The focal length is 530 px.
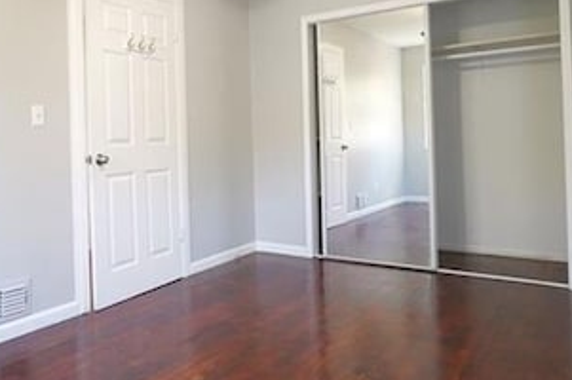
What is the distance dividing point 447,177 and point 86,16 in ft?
10.6

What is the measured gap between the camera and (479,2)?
4383mm

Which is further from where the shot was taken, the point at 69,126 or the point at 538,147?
the point at 538,147

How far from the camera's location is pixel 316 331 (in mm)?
3049

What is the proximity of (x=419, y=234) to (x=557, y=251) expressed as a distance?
1.27 meters

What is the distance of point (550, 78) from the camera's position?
4317 mm

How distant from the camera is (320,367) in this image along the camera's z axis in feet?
8.51

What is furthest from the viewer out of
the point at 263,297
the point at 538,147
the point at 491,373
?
the point at 538,147

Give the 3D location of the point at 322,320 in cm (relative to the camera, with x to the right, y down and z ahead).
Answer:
(20, 74, 323)

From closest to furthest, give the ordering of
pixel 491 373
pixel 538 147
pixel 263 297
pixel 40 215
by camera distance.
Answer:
pixel 491 373 < pixel 40 215 < pixel 263 297 < pixel 538 147

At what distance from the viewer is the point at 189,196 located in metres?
4.21

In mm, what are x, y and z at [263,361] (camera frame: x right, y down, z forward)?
(-121, 806, 2660)

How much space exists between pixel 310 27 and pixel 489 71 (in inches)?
61.2

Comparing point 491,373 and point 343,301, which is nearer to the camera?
point 491,373

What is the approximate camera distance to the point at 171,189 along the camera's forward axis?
405cm

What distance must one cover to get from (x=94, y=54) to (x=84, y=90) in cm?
26

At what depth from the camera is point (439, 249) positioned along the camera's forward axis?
4.82 meters

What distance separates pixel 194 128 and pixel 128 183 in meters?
0.82

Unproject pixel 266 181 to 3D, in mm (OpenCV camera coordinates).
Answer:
(-189, -99, 4907)

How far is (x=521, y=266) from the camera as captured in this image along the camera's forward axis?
432 centimetres

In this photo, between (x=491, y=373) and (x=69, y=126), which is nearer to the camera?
(x=491, y=373)

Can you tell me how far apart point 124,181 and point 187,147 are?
2.26ft

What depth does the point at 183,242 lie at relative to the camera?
4.16 m
